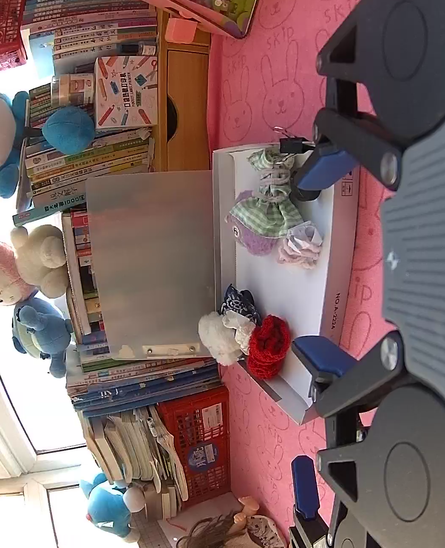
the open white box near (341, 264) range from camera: 0.264 m
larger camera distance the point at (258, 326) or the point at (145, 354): The point at (145, 354)
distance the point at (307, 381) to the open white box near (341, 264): 0.168 m
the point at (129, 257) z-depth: 0.473 m
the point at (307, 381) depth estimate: 0.359 m
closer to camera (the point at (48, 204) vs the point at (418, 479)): The point at (418, 479)
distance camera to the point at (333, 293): 0.272 m
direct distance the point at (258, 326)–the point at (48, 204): 0.380 m
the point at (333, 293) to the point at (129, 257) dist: 0.319 m
